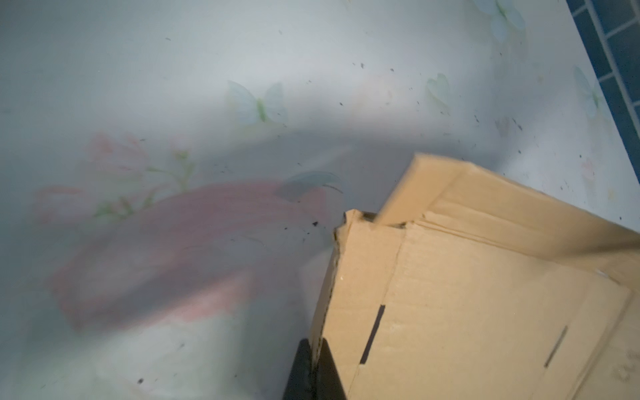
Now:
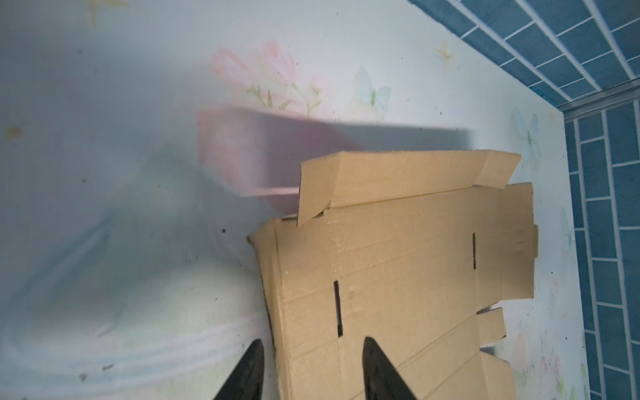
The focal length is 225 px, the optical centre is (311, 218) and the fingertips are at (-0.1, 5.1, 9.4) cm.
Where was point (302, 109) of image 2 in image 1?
[174, 188]
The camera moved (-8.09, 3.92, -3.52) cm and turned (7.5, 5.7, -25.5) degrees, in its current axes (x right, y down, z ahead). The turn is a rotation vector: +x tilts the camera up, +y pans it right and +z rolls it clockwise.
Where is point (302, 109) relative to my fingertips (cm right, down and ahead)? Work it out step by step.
Match in image 1: (174, 188)
Lens distortion: small
Corrected for the turn = (174, 188) rotated by (-7.5, -5.7, 25.5) degrees = (168, 153)
Disparity in x = 168 - 302 = -134 px
Pixels from centre = 168 - 311 = -143 px
Depth = (focal length · move right - pixels from centre · move ahead) / disparity = (225 · (-8.09) - (-143) · (-3.52)) / (-134) = (-1820.25 - 503.36) / (-134) = -2323.61 / (-134) = 17.3 cm
Right of the camera ≈ -0.7 cm
Down from the camera ≈ -7.9 cm
From the fingertips = (right, down, depth) - fingertips = (-0.7, -7.9, 17.3) - (-0.1, 5.1, 9.4) = (-0.6, -13.0, 7.9) cm
Would the fingertips close on that exact spot? no
